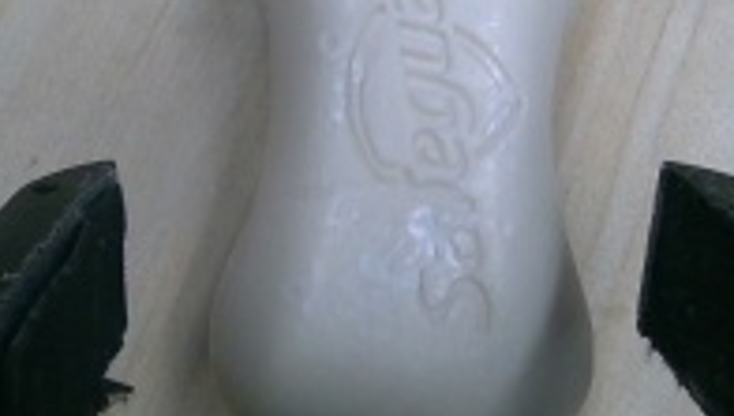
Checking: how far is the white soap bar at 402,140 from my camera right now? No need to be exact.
10 cm
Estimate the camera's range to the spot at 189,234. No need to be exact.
13 cm
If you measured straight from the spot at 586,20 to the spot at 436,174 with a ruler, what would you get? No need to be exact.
5 cm
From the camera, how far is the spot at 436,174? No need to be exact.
10 cm
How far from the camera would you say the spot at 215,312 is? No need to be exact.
11 cm
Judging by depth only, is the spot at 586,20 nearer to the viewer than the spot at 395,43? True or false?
false
